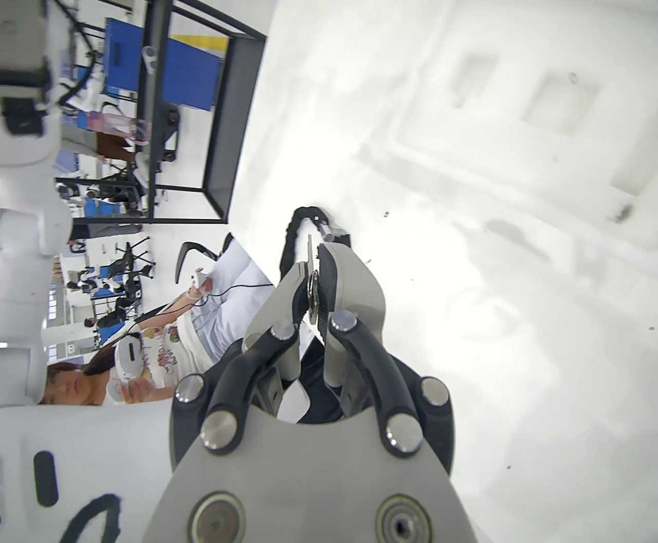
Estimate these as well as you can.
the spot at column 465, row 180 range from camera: 26.5 cm.
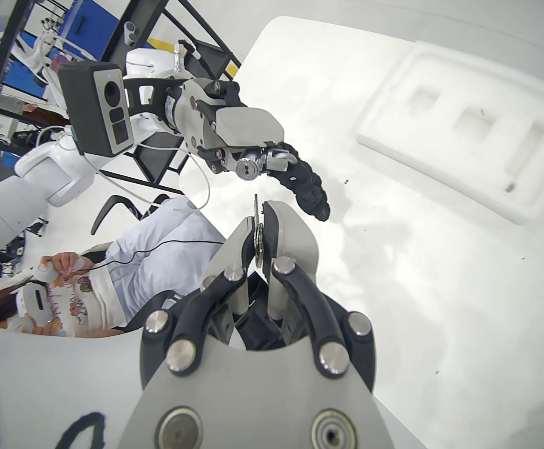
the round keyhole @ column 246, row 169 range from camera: 15.6 cm.
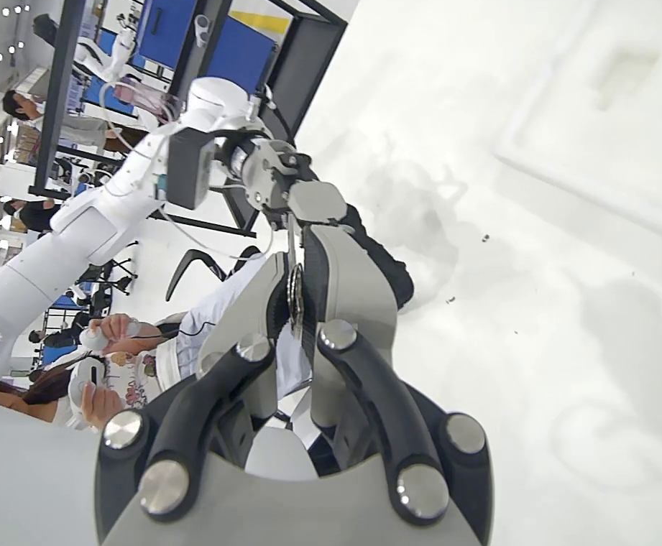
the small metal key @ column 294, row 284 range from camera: 11.3 cm.
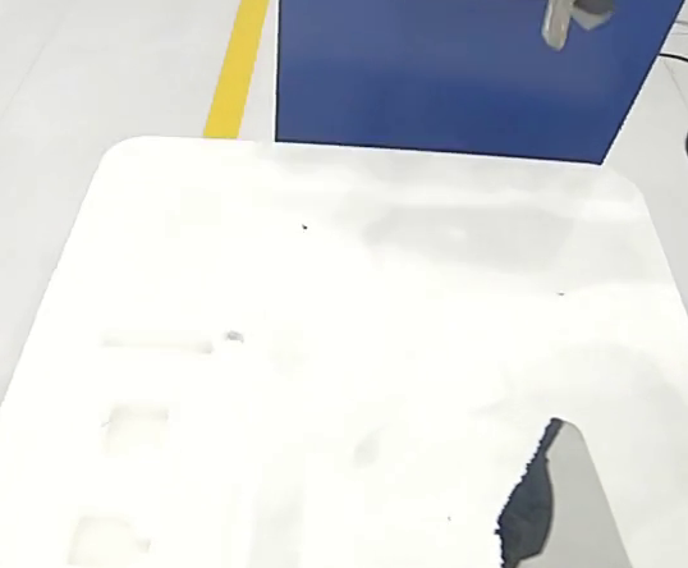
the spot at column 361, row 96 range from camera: 78.8 cm.
